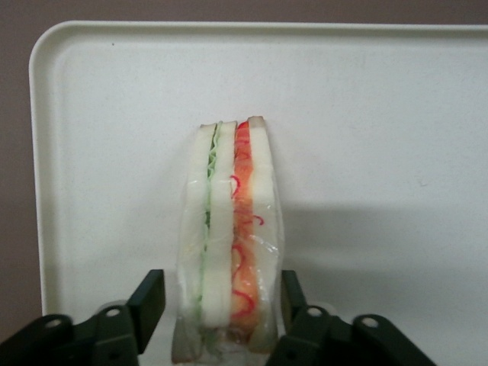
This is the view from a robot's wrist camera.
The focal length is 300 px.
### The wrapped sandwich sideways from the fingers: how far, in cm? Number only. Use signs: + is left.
-0.3

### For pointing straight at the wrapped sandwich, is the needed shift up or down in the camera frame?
up

